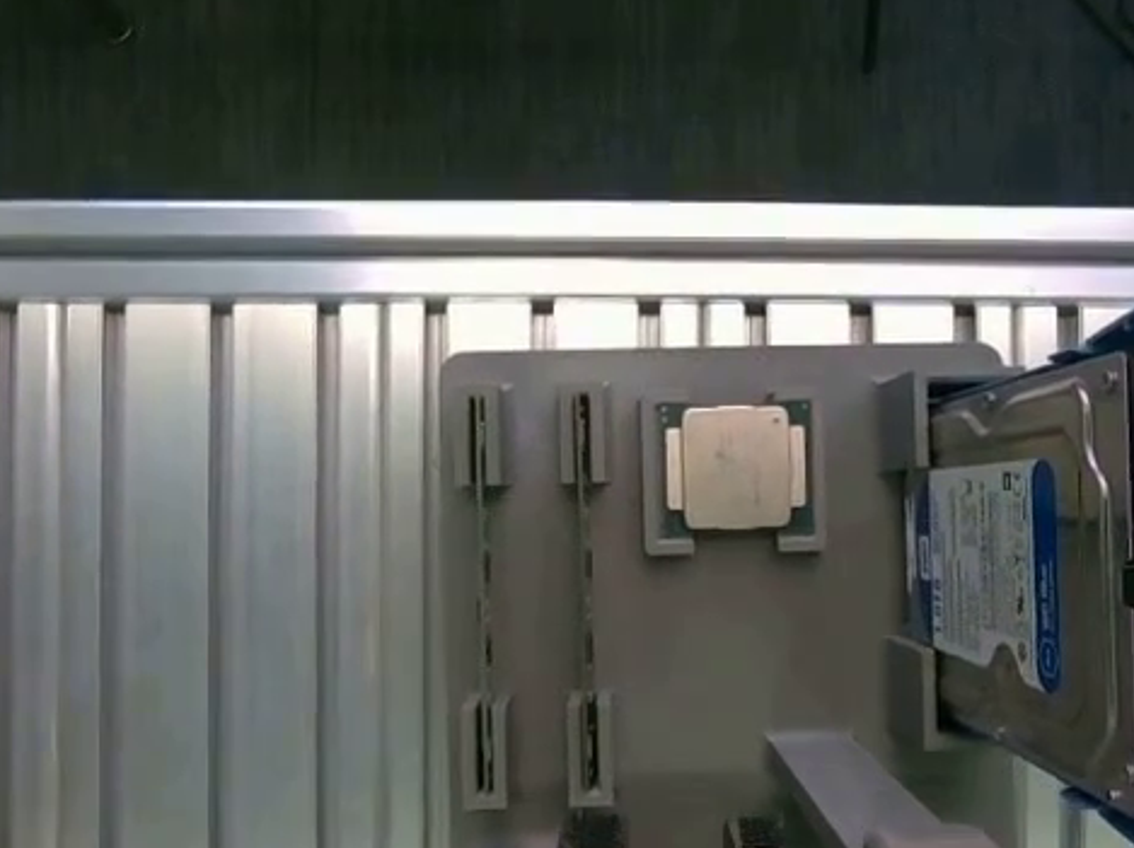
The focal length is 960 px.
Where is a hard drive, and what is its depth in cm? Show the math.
Position in the image: (1069, 506)
Endpoints: (1074, 361), (1074, 786)
Size in the image = 786 - 361 = 425 px
Actual size: about 10.2 cm
Distance = focal length * actual size / size in the image = 960 * 10.2 / 425 = 23.0 cm
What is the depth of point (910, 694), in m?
0.33
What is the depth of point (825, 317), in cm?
35.9
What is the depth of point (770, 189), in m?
1.21
